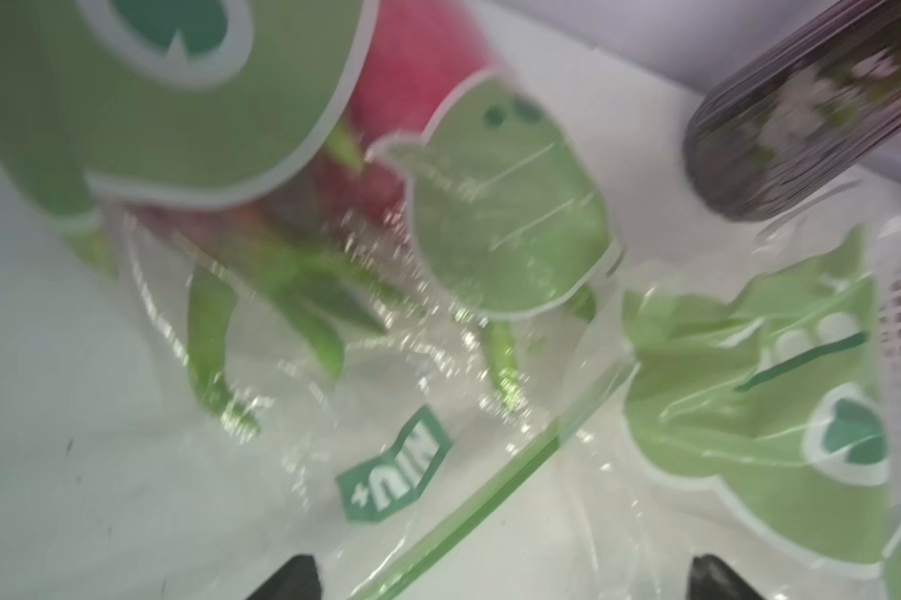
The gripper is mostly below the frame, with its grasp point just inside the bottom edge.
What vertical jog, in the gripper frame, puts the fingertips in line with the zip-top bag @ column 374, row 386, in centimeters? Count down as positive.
3.7
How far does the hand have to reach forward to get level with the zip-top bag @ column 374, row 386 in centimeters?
13.3
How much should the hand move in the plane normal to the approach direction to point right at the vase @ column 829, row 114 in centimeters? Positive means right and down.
18.9, -8.8
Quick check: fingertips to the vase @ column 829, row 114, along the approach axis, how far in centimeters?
21.7
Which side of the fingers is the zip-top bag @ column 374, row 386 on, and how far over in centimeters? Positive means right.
-7.4
